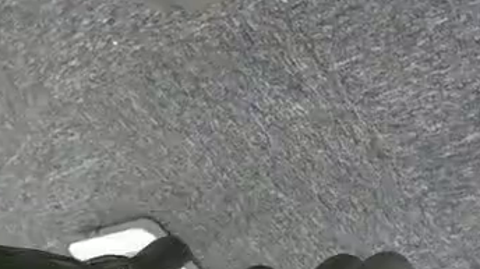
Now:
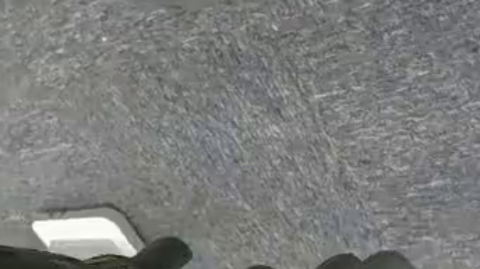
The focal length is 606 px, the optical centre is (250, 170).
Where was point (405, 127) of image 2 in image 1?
[431, 82]
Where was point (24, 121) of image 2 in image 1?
[48, 143]
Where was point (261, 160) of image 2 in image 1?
[289, 143]
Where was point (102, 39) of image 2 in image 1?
[113, 43]
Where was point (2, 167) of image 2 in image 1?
[32, 194]
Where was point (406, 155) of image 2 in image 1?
[437, 112]
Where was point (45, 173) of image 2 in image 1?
[75, 193]
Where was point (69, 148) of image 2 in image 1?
[95, 163]
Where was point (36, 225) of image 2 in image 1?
[73, 247]
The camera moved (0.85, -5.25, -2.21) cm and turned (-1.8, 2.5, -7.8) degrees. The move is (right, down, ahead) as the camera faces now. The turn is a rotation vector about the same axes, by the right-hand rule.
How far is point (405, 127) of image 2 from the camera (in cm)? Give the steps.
Match in image 1: (431, 82)
Lens distortion: small
Corrected for the turn = (431, 82) rotated by (1.8, -2.5, 7.8) degrees = (415, 87)
Shift in y = 87 - 127 = -40 px
Pixels from centre = 87 - 170 = -83 px
Depth = (focal length · move down - pixels from centre · move ahead) / shift = (606 · (-5.25) - (-83) · (-2.21)) / (-40) = (-3181.5 - 183.43) / (-40) = -3364.93 / (-40) = 84.1 cm
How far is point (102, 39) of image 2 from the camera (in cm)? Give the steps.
Match in image 1: (113, 43)
Lens distortion: small
Corrected for the turn = (113, 43) rotated by (1.8, -2.5, 7.8) degrees = (104, 2)
Shift in y = 2 - 39 = -37 px
Pixels from centre = 2 - 170 = -168 px
Depth = (focal length · move down - pixels from centre · move ahead) / shift = (606 · (-5.25) - (-168) · (-2.21)) / (-37) = (-3181.5 - 371.28) / (-37) = -3552.78 / (-37) = 96.0 cm
